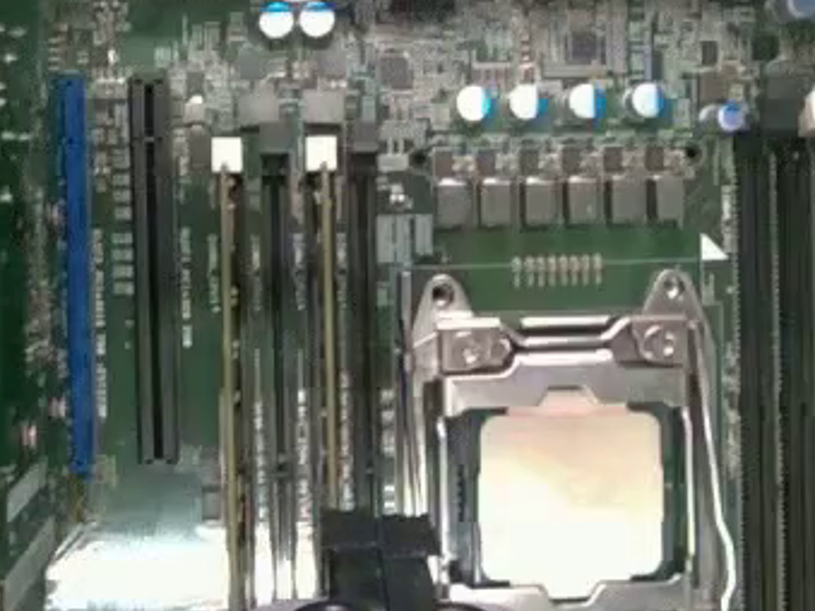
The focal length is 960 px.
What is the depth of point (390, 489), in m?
0.23
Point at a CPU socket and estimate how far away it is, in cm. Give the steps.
Location: (573, 441)
Edges: (402, 462), (719, 456)
Apparent size = √((719 − 402)² + (462 − 456)²) = 317 px
Real size ≈ 7.6 cm
Distance from the camera = focal length × real size ÷ apparent size = 960 × 7.6 ÷ 317 = 23.0 cm
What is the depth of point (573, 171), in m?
0.23
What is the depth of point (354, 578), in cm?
13.6
